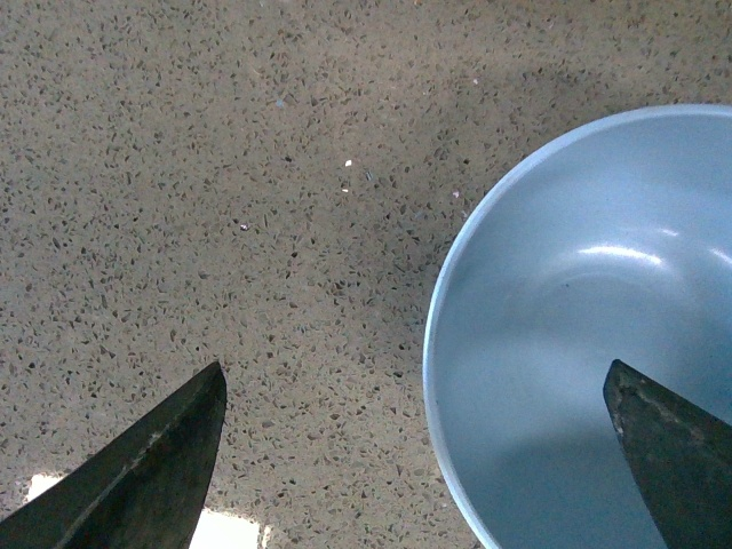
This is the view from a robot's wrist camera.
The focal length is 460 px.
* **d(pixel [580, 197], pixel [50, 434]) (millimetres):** 211
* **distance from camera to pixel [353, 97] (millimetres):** 183
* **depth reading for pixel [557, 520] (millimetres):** 137
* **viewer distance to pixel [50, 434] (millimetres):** 175
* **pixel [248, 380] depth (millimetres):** 173
